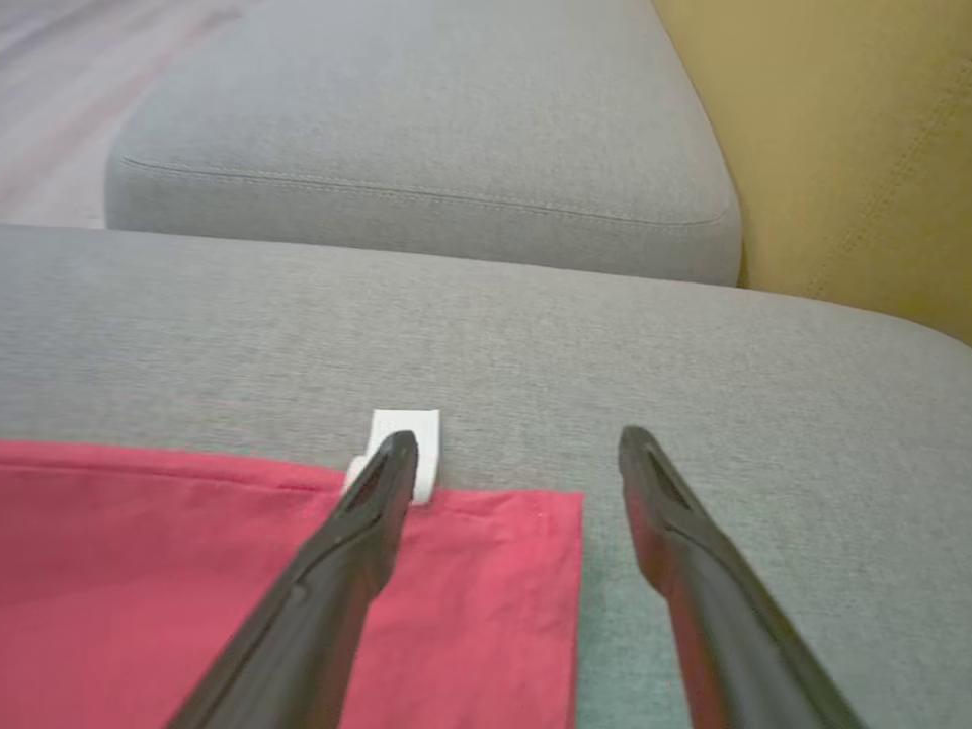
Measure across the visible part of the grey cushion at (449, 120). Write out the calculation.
Real span: about 49.8 cm
Edges: (152, 93), (716, 145)
Span in pixels = sqrt((716 - 152)^2 + (145 - 93)^2) = 566 px
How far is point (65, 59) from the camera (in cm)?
118.6
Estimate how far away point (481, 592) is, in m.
0.152
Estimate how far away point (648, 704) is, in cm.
14.5
